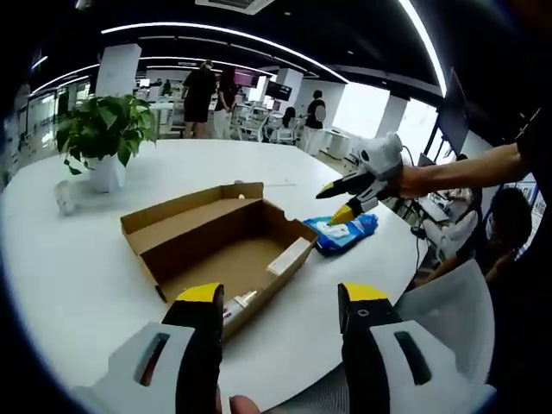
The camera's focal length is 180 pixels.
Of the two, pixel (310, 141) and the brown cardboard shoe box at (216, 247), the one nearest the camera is the brown cardboard shoe box at (216, 247).
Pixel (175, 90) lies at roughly 4.03 meters from the camera.
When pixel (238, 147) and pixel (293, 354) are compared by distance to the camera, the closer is pixel (293, 354).
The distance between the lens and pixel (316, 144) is 4.05 meters.
